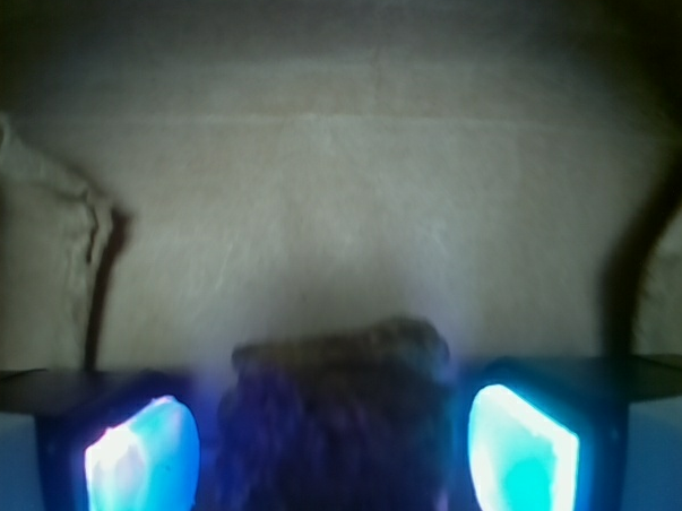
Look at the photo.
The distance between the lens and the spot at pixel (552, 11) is 7.3 centimetres.
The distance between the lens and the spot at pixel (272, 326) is 6.8 centimetres.
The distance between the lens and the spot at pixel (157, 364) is 6.4 centimetres.
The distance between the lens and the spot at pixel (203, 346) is 6.5 centimetres.
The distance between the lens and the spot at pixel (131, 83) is 6.7 centimetres.
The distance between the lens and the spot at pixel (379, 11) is 7.1 centimetres.
